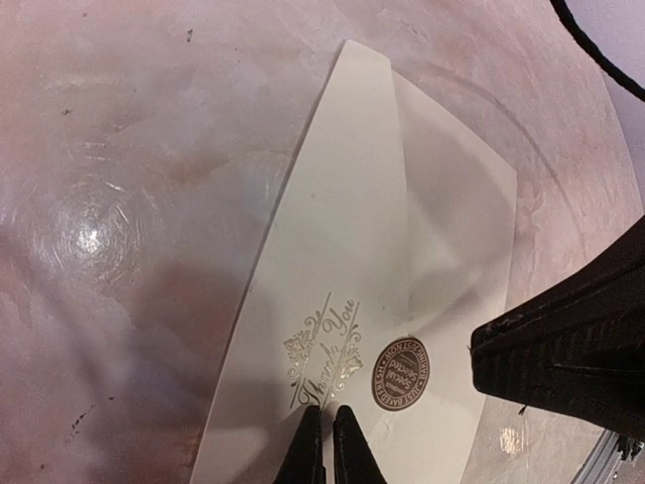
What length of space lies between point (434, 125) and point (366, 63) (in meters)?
0.039

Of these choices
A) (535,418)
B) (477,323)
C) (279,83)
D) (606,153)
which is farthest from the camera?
(606,153)

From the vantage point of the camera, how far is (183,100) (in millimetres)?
93

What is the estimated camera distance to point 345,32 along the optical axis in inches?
4.96

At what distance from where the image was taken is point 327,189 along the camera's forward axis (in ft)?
0.357

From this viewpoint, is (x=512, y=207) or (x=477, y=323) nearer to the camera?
(x=477, y=323)

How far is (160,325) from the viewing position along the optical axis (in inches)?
3.24

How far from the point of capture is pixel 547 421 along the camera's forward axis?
163 mm

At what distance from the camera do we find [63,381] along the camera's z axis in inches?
2.66

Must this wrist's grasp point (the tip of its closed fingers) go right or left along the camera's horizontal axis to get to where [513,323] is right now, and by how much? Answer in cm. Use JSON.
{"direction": "right", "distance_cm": 4.4}

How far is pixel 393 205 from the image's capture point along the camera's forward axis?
121 mm

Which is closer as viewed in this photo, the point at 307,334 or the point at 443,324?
the point at 307,334

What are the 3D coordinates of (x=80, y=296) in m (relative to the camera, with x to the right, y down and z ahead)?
(-0.060, 0.013, 0.073)

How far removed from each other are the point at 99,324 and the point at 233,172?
5.5cm

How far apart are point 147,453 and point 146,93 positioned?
0.324 feet

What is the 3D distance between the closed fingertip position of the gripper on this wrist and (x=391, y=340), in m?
0.034

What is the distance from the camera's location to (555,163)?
201 mm

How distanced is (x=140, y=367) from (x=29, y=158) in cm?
6.3

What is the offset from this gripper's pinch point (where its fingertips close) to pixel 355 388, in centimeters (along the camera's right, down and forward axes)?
(0.9, -0.6, 1.0)

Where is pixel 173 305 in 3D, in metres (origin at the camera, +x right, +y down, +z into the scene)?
(-0.038, 0.016, 0.085)

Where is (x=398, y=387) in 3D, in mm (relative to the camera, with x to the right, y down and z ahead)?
(25, 49, 112)

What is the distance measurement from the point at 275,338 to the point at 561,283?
0.247 feet

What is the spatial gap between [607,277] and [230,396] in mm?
98

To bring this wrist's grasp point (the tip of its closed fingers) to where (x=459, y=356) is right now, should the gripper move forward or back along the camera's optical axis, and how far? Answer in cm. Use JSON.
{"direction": "forward", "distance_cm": 3.3}

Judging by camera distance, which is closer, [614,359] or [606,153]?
[614,359]

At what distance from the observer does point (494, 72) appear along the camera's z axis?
0.180m

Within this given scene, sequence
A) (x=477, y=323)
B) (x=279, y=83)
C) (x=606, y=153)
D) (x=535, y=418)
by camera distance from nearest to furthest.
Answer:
(x=279, y=83) → (x=477, y=323) → (x=535, y=418) → (x=606, y=153)
